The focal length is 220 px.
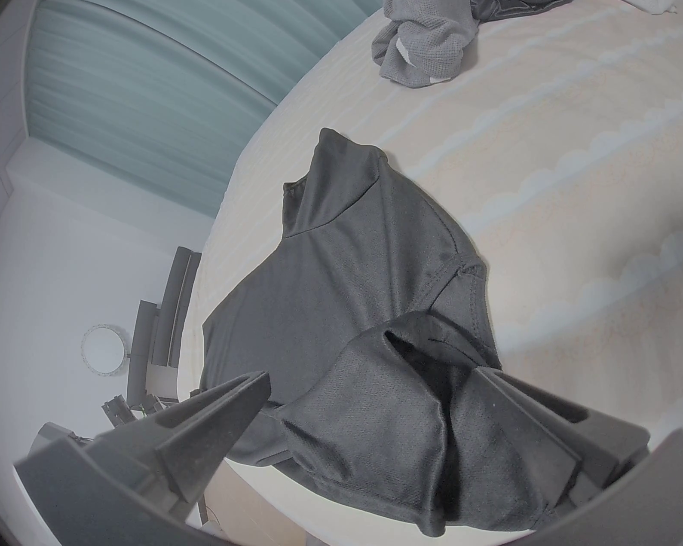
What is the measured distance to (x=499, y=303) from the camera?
0.11m

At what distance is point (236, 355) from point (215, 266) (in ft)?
1.44

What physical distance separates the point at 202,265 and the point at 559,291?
114.0 cm

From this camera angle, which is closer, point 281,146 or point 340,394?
point 340,394

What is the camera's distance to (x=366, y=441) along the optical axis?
135 mm

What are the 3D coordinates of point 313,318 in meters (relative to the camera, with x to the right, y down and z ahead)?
(-0.028, 0.046, 0.221)

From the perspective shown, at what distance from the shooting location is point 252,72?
1.03 meters

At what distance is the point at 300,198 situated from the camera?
307 millimetres

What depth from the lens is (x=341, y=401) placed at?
162 mm

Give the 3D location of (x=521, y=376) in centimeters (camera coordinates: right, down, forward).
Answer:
(9.3, 5.6, 8.9)

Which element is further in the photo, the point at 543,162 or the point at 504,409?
the point at 543,162

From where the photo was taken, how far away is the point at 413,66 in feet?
0.64

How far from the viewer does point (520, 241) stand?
10.6cm

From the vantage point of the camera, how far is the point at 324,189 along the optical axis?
0.27 metres

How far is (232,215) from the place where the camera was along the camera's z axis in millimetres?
719

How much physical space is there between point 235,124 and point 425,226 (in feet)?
6.01

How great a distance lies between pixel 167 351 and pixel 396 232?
2.40 metres

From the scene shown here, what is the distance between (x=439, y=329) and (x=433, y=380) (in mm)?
31

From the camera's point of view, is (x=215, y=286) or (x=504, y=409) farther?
(x=215, y=286)

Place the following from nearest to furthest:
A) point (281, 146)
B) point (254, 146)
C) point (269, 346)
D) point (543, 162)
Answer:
point (543, 162) → point (269, 346) → point (281, 146) → point (254, 146)

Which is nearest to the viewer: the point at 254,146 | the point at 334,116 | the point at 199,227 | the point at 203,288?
the point at 334,116

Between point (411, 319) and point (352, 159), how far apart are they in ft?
0.64

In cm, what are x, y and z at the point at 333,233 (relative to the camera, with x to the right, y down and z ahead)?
(-0.8, -4.1, 23.4)
